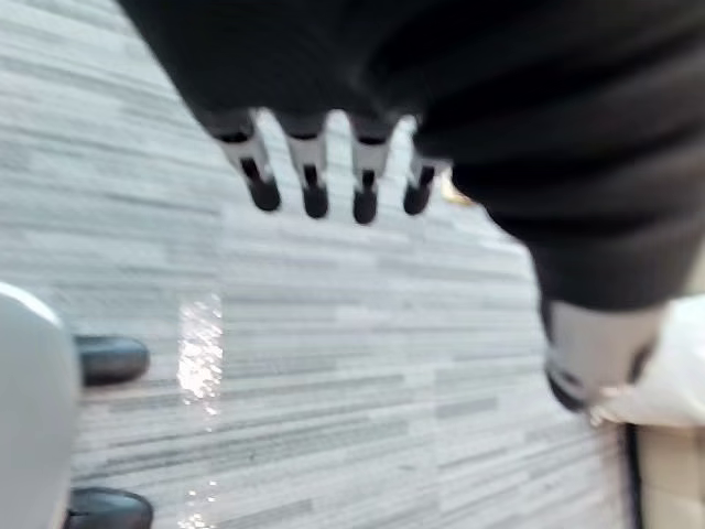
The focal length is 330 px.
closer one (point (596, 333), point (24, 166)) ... point (596, 333)
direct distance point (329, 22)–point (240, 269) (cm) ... 53.5
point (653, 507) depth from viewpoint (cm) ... 103.4
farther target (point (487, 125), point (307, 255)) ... point (307, 255)
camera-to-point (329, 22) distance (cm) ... 9.6
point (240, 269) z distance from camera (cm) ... 58.7
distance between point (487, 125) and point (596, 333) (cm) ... 12.8
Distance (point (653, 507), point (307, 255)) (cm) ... 134.3
